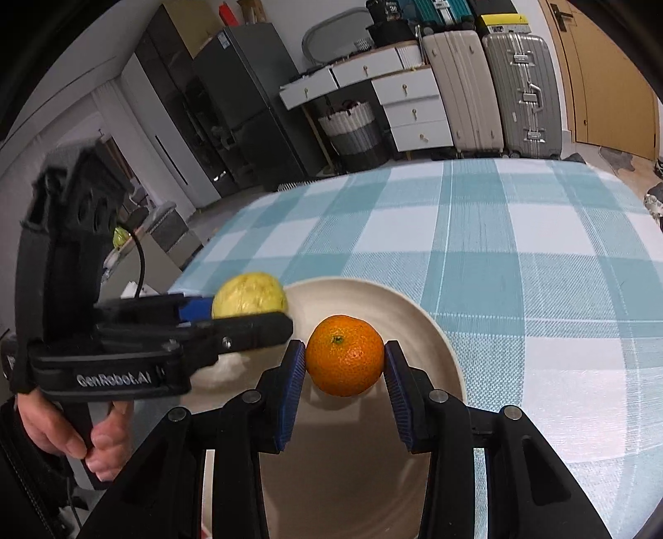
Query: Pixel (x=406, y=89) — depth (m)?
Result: Roughly 1.094 meters from the viewpoint.
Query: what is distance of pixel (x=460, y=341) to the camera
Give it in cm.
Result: The camera is 14.9 centimeters from pixel (x=460, y=341).
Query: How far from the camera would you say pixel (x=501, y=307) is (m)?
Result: It's roughly 0.150 meters from the lens.
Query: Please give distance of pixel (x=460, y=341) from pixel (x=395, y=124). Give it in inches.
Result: Around 62.4 inches, point to point.
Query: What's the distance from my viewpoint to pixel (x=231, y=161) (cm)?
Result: The camera is 209.9 centimeters from pixel (x=231, y=161).
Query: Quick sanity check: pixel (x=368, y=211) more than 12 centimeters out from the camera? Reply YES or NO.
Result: YES
